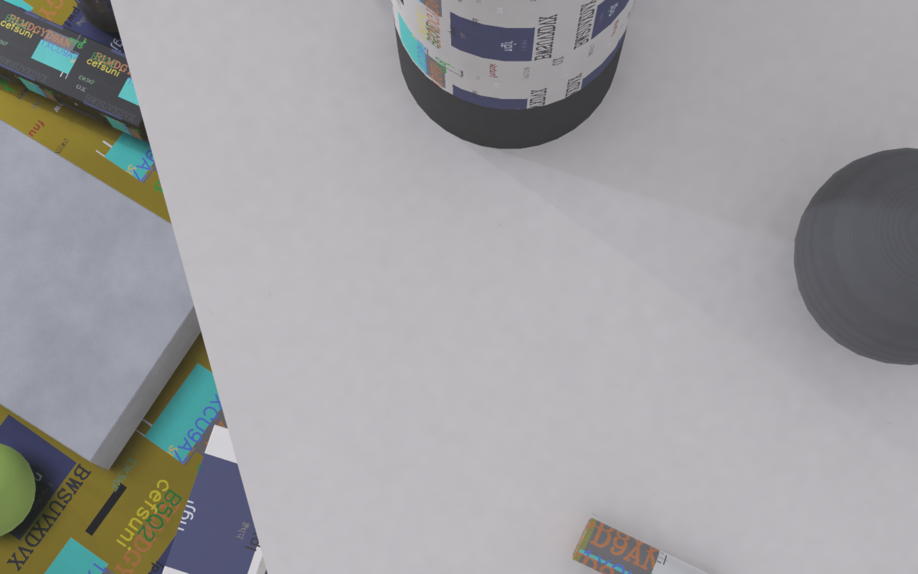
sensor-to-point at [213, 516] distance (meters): 1.017
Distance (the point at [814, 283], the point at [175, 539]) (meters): 0.663
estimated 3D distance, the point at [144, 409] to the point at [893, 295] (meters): 0.766
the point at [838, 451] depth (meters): 0.480
